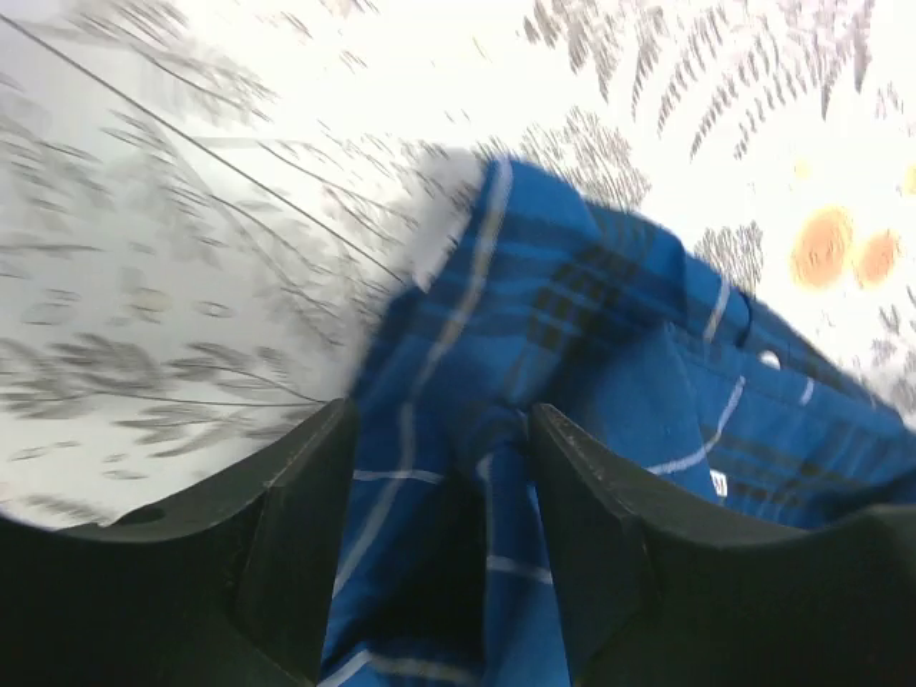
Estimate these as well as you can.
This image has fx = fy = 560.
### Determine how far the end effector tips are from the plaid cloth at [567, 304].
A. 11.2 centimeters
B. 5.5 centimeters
B.

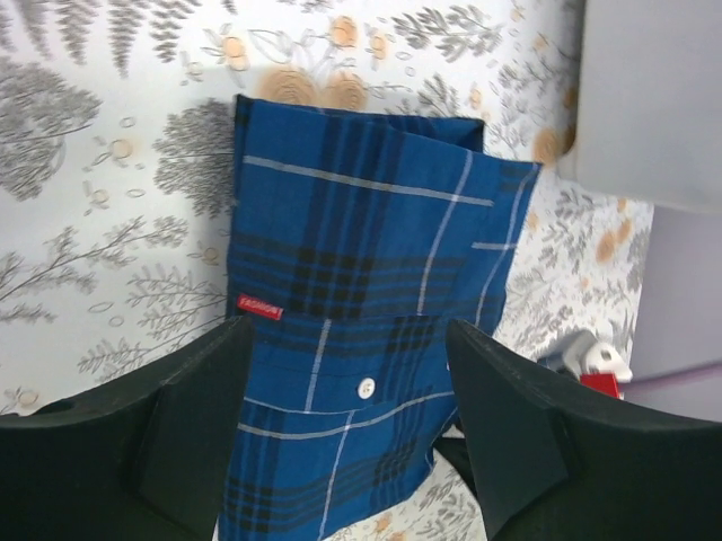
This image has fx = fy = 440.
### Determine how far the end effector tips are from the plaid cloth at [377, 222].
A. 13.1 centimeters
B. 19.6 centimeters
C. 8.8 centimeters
C.

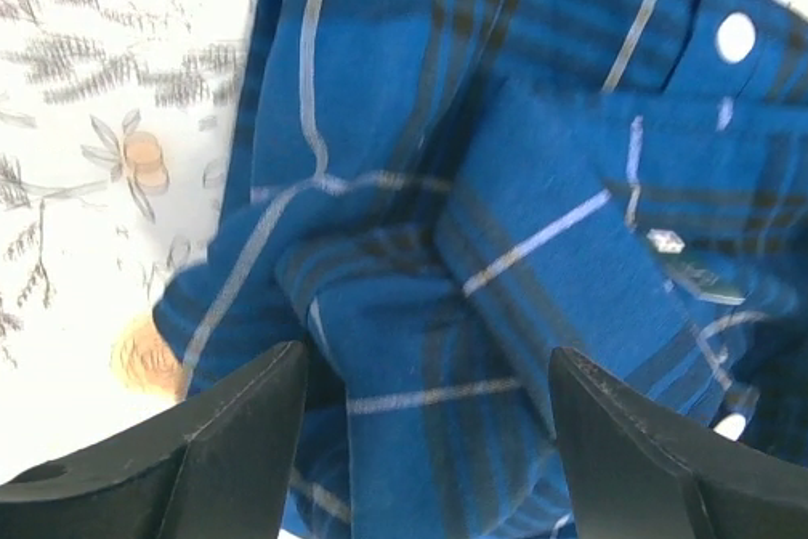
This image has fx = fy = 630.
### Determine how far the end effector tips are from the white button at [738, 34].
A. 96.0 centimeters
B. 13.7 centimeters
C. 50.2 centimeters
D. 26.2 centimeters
B.

